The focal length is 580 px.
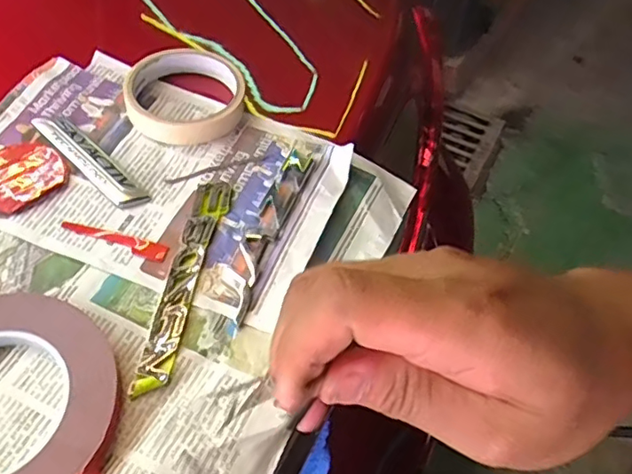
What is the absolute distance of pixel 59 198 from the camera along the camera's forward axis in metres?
0.379

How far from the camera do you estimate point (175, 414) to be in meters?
0.292

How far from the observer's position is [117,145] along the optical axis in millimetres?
411

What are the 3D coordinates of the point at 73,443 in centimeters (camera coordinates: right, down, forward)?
(-11.9, 10.1, 27.6)

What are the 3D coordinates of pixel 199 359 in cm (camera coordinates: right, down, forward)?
(-6.4, 6.7, 31.5)

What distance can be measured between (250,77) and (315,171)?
4.540 feet

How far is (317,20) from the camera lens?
1.287 m

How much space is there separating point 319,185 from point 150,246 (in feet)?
0.392

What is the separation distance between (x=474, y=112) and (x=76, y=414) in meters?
2.216

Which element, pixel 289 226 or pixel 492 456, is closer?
pixel 492 456

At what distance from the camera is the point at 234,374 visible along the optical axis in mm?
306

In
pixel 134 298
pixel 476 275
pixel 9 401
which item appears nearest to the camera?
pixel 476 275

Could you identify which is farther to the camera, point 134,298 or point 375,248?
point 375,248

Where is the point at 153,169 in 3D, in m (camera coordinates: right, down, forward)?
(-0.114, -0.047, 0.400)

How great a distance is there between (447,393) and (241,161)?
0.257 meters

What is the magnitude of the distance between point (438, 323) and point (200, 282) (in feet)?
0.657

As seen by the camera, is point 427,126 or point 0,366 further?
point 427,126

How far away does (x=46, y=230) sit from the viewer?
1.192 feet

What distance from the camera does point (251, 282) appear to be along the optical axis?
34.3 centimetres

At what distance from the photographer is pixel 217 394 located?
0.300 meters

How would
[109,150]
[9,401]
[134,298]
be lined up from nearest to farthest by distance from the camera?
[9,401]
[134,298]
[109,150]

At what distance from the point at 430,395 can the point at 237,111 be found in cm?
28.9

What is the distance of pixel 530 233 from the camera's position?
176.8 cm
